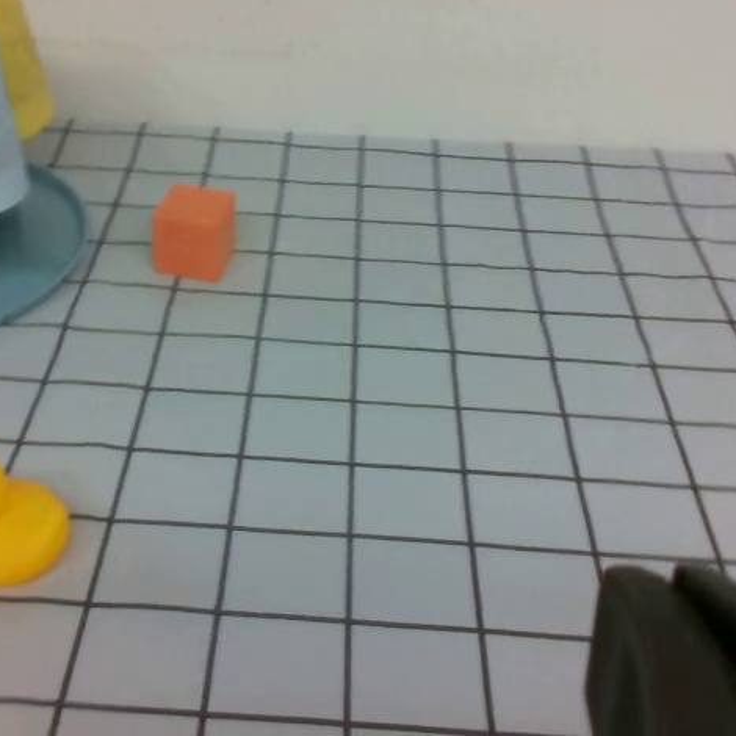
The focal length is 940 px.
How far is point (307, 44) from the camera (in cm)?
58.0
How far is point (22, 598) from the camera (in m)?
0.34
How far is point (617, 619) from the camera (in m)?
0.10
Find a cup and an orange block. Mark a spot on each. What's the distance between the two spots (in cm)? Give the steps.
Cup: at (30, 94), depth ~ 46.8 cm
Orange block: at (193, 218), depth ~ 47.1 cm
Difference across the image ~ 10.0 cm
Depth difference = 47.1 - 46.8 = 0.3 cm
Total distance = sqrt(difference across the image**2 + depth difference**2) = sqrt(10.0**2 + 0.3**2) = 10.0 cm
